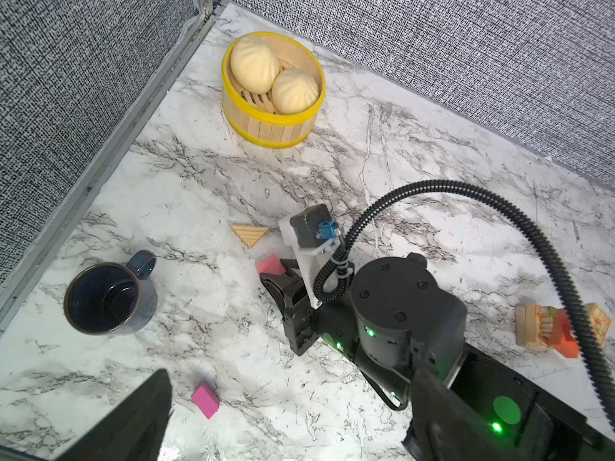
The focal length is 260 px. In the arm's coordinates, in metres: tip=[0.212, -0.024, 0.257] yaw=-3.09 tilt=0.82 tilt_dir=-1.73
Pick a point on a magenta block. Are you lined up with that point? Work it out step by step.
Magenta block: at (205, 398)
Where the gripper would land, going straight down: (244, 348)
Gap right in the image: about -0.042 m
Gap up in the image: about -0.047 m
Image right, in the arm's axes = (cos(yaw), sin(yaw)) = (cos(-3.09), sin(-3.09)) = (-0.999, -0.052)
Image up, in the arm's axes = (-sin(yaw), cos(yaw)) = (0.052, -0.999)
Move = gap right * image right + gap up * image up = -0.042 * (-0.999, -0.052) + (-0.047) * (0.052, -0.999) = (0.040, 0.049) m
New position = tip + move = (0.212, -0.024) + (0.040, 0.049) = (0.252, 0.025) m
Length of the move = sqrt(0.040^2 + 0.049^2) = 0.063 m
Lined up (within 0.02 m)? 0.063 >= 0.02, so no
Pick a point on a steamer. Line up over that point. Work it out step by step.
Steamer: at (272, 128)
Where the gripper would land, going straight down: (244, 348)
Gap right in the image: about 0.025 m
Gap up in the image: about 0.288 m
Image right, in the arm's axes = (cos(yaw), sin(yaw)) = (cos(-3.09), sin(-3.09)) = (-0.999, -0.052)
Image up, in the arm's axes = (-sin(yaw), cos(yaw)) = (0.052, -0.999)
Move = gap right * image right + gap up * image up = 0.025 * (-0.999, -0.052) + 0.288 * (0.052, -0.999) = (-0.010, -0.289) m
New position = tip + move = (0.212, -0.024) + (-0.010, -0.289) = (0.202, -0.313) m
Length of the move = sqrt((-0.010)^2 + (-0.289)^2) = 0.289 m
Lined up before the move (within 0.02 m)? 0.289 >= 0.02, so no
